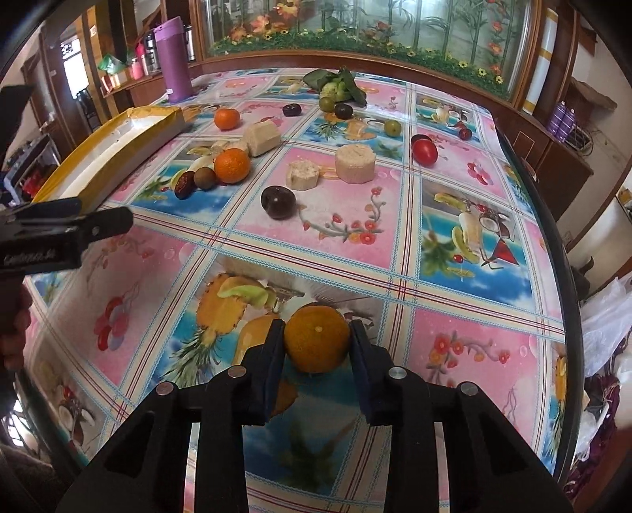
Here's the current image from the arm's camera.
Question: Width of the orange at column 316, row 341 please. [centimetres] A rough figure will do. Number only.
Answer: 3

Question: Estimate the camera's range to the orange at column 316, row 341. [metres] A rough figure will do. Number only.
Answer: 0.10

